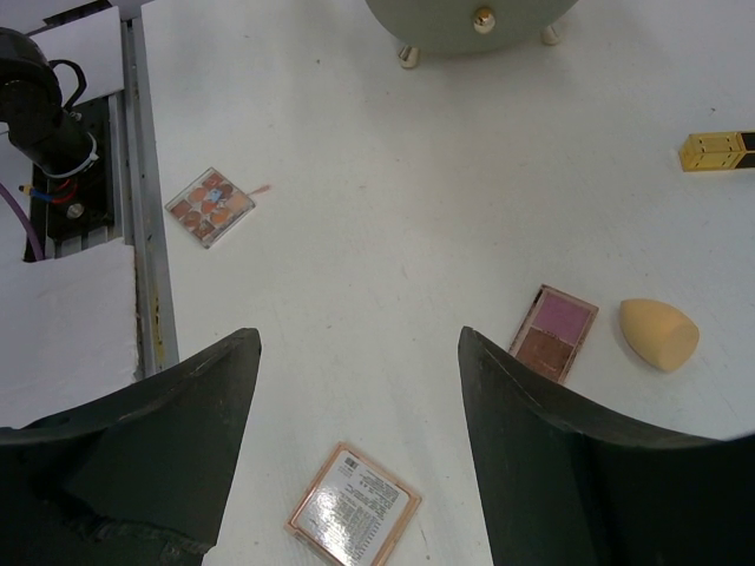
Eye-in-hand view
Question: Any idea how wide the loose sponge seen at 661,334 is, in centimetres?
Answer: 4 centimetres

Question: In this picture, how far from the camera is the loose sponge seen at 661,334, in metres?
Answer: 0.31 metres

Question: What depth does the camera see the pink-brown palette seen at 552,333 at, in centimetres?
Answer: 35 centimetres

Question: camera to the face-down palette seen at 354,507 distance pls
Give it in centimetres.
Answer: 32 centimetres

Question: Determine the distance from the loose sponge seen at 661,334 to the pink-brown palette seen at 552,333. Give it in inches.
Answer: 3 inches

